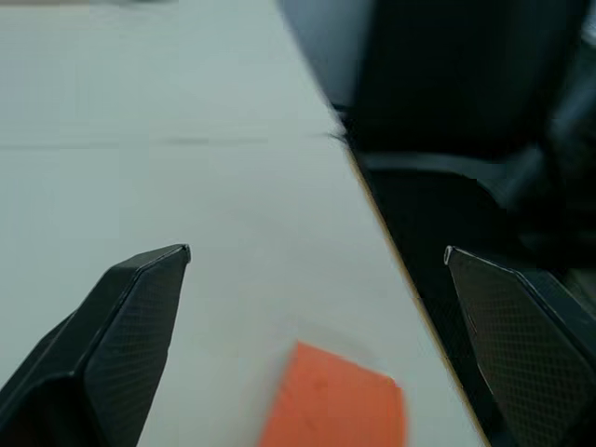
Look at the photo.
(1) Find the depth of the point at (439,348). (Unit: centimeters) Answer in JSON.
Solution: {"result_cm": 19.3}
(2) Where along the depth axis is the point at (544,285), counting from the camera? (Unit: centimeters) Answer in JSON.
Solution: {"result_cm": 7.0}
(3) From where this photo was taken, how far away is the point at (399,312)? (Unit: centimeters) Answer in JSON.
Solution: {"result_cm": 20.7}
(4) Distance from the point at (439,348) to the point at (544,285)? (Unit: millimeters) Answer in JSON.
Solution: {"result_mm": 138}
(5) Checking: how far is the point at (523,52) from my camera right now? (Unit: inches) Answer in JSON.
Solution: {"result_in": 31.0}
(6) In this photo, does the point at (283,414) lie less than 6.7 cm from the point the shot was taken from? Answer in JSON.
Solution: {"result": false}
